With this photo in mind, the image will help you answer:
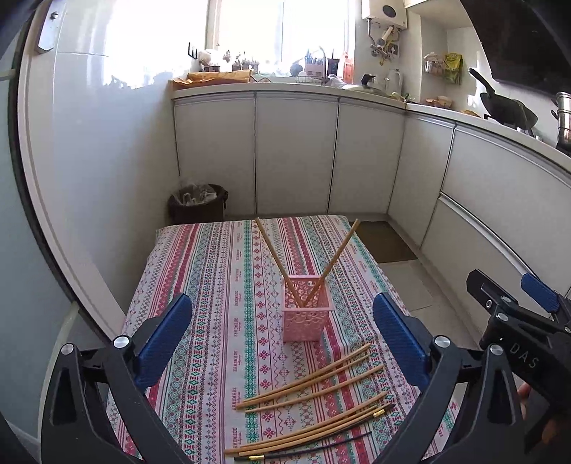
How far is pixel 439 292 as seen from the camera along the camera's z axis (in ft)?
2.806

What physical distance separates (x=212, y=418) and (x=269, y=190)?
1.056 m

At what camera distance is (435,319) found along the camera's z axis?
731 mm

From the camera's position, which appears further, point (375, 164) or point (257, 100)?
point (375, 164)

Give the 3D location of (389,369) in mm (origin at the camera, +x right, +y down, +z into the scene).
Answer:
(183, 241, 308)

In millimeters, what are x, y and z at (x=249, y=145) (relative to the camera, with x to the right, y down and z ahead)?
(-176, -421, 1020)

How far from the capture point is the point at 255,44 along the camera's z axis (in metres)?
1.206

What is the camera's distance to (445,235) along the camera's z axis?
810 millimetres

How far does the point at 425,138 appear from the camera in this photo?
2.859 feet

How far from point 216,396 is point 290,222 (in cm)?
53.7

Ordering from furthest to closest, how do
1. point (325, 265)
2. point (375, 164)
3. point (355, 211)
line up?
point (355, 211), point (375, 164), point (325, 265)

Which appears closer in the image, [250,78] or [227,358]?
[227,358]

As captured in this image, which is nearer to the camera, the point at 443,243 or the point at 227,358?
the point at 227,358

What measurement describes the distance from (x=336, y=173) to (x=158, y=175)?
2.876ft

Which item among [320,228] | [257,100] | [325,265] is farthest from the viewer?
[257,100]

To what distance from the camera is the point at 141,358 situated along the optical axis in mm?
59

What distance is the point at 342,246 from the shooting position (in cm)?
36.4

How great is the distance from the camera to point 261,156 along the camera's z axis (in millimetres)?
1059

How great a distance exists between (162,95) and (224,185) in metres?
0.565

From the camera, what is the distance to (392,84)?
1.227m

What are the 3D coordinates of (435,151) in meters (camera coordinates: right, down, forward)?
(0.698, -0.374, 0.821)

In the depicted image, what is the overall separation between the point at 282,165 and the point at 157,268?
80.1 centimetres

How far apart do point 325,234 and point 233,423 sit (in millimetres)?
543
